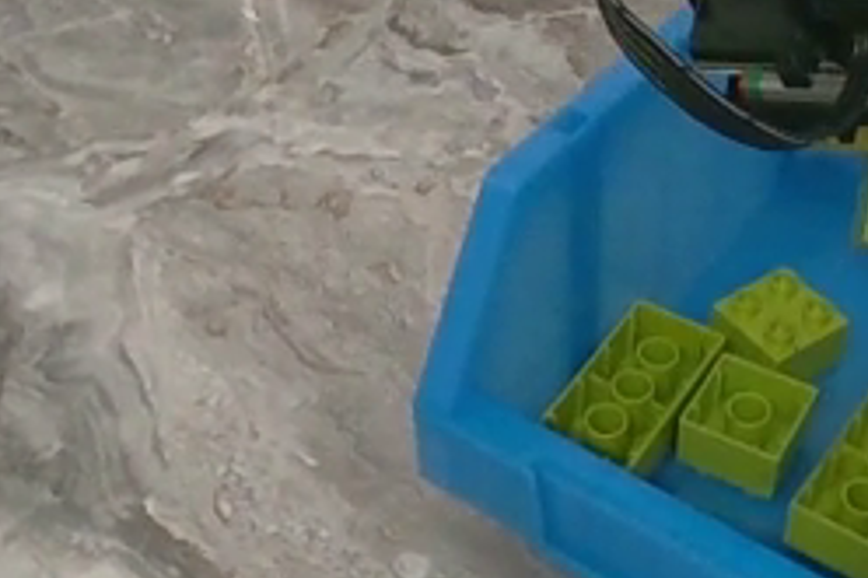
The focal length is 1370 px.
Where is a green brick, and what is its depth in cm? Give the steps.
Pixel: (628, 394)
Endpoints: (593, 359), (679, 405)
Apparent span = √((679 - 593)² + (405 - 359)²) = 98 px
Real span ≈ 3.0 cm
Depth = focal length × real span / apparent span = 1370 × 3.0 / 98 = 41.9 cm
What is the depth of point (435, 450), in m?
0.375
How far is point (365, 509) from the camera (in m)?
0.413
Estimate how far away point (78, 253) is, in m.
0.494
